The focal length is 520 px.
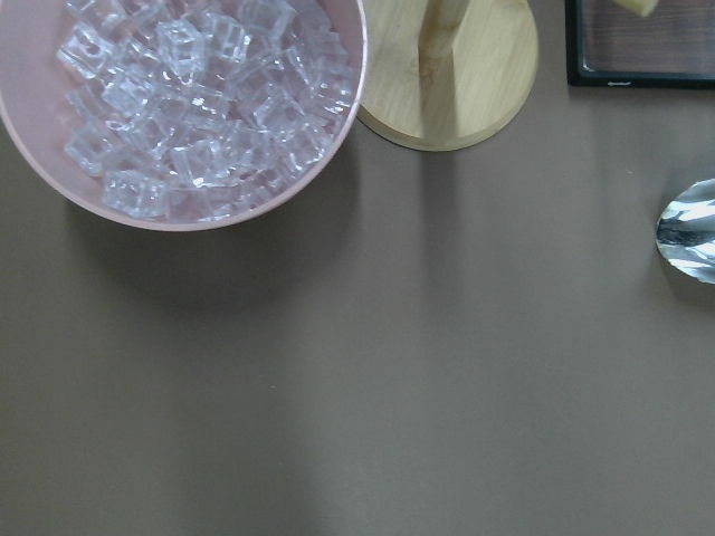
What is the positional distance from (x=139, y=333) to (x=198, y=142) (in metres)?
0.141

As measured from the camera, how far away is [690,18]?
38.0 cm

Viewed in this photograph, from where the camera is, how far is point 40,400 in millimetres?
352

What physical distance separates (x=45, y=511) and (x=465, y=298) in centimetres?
32.2

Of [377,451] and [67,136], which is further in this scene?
[377,451]

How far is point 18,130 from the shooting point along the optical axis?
0.926ft

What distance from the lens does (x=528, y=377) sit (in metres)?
0.365

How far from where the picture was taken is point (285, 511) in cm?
35.3

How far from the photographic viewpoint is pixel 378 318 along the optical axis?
36.4cm

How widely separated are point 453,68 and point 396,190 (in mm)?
95

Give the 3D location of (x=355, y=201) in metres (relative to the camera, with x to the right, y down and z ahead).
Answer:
(-0.002, -0.046, 0.369)

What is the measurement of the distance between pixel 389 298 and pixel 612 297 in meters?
0.161

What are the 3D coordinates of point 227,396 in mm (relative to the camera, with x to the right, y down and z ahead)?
(-91, 90, 357)

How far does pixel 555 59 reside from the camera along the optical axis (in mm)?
381

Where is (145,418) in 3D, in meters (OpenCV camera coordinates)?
(-0.146, 0.104, 0.354)

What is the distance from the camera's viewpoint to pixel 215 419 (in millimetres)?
355

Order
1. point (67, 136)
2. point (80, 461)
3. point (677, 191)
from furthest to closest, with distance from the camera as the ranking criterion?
point (677, 191) → point (80, 461) → point (67, 136)

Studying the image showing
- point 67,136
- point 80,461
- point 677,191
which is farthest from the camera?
point 677,191

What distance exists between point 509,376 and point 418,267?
0.101m

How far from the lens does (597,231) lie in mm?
374

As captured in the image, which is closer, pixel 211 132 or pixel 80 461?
pixel 211 132

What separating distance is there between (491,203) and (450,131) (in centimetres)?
5.9
